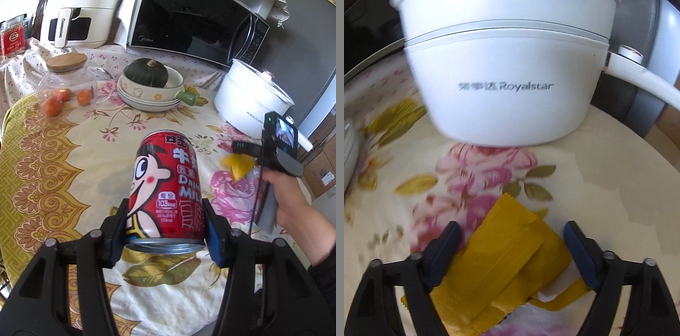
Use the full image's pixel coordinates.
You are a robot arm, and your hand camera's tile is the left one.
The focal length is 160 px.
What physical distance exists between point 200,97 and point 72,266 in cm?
54.6

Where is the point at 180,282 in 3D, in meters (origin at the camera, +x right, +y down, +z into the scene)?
(0.019, 0.159, 0.179)

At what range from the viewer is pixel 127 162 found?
26.6 cm

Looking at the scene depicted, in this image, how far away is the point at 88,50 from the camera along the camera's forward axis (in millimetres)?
308

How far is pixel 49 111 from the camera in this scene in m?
0.25

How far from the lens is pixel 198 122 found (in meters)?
0.40

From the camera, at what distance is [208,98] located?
0.51 metres

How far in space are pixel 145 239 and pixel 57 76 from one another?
295mm

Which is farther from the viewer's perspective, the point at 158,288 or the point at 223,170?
the point at 223,170

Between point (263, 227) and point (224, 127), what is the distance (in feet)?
1.00

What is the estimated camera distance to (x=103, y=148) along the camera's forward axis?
26.6 centimetres

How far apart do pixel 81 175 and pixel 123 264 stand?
0.15m

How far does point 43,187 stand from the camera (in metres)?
0.19

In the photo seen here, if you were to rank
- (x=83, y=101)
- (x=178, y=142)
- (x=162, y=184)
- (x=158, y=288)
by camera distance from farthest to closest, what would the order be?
(x=83, y=101)
(x=158, y=288)
(x=178, y=142)
(x=162, y=184)

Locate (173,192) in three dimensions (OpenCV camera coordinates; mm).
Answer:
(3, 15, 95)

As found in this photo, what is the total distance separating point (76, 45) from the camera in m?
0.29

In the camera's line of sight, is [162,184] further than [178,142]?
No
